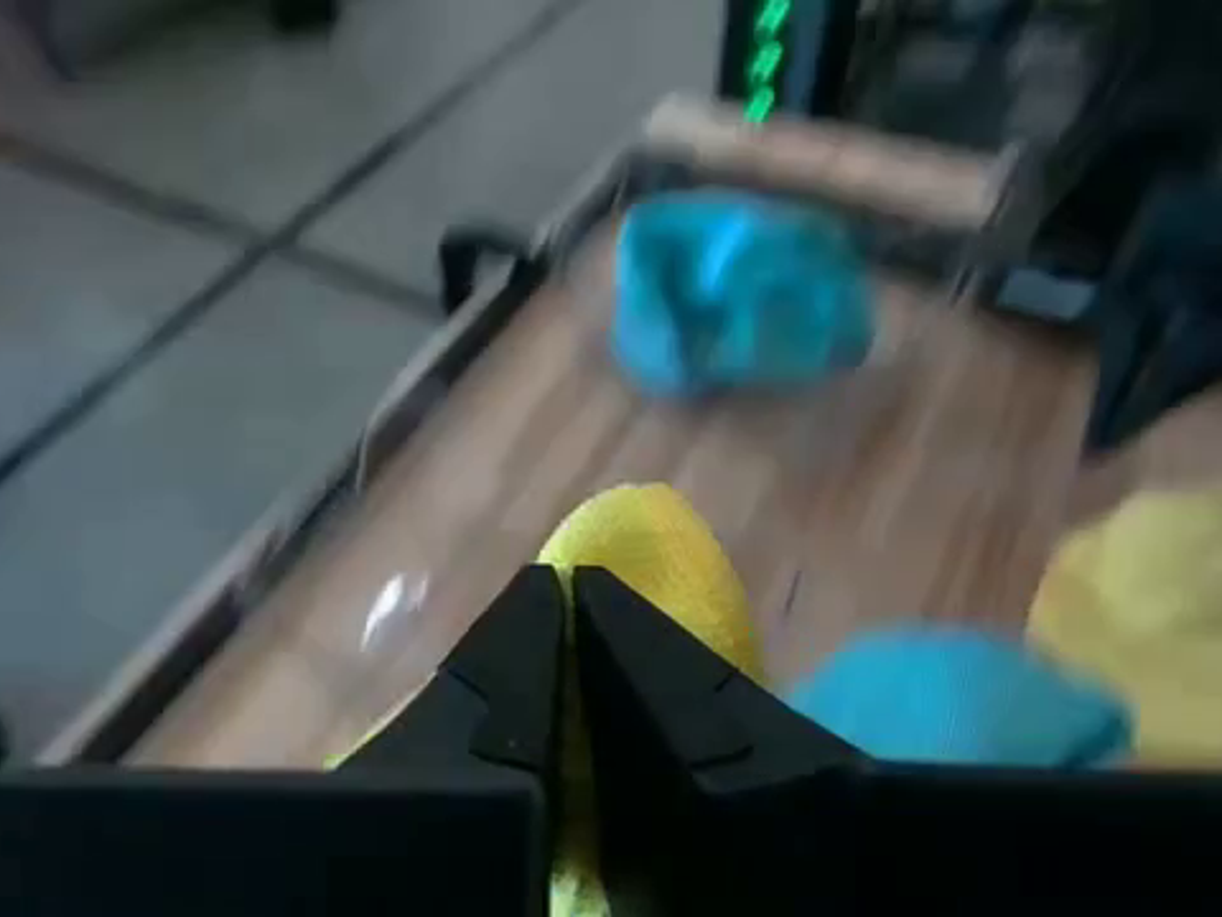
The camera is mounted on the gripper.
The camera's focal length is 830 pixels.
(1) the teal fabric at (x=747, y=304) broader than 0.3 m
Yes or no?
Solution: no
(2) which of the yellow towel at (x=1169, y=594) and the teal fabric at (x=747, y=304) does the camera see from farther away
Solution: the teal fabric
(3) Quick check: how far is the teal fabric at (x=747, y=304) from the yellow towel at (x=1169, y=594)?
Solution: about 28.8 cm
